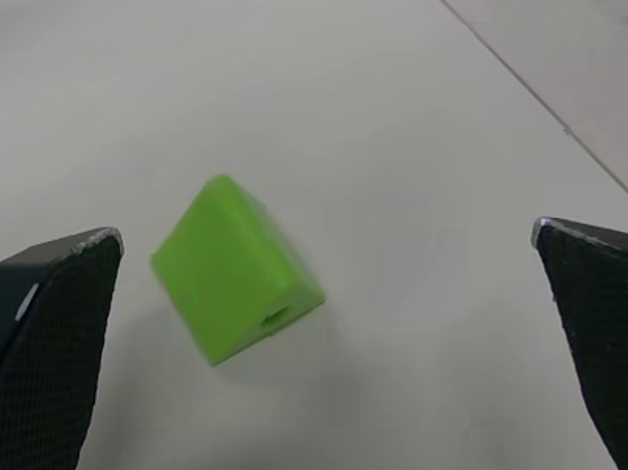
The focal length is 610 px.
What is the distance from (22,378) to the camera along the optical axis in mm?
63

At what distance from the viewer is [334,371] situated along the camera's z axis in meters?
0.142

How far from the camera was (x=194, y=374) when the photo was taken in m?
0.133

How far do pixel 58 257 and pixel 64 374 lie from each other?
0.015 meters

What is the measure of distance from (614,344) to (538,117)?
0.162 metres

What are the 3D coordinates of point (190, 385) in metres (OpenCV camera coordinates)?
(-0.027, 0.032, 0.131)

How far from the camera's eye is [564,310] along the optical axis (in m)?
0.099

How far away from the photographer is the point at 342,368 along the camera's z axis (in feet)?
0.468

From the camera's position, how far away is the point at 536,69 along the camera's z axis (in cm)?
24.7

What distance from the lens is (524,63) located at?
24.7 cm

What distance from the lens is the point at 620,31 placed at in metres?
0.289

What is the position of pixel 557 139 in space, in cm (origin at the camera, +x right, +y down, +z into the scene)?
(8.7, -3.5, 22.4)

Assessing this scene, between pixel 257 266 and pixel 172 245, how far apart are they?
0.95 inches

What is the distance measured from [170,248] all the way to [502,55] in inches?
6.79

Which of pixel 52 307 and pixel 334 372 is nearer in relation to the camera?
pixel 52 307

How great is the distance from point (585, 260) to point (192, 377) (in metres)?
0.082

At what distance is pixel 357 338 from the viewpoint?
0.484ft

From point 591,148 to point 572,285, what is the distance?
0.151 meters

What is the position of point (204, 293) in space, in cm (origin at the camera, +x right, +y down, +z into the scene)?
(-2.3, 1.2, 13.0)
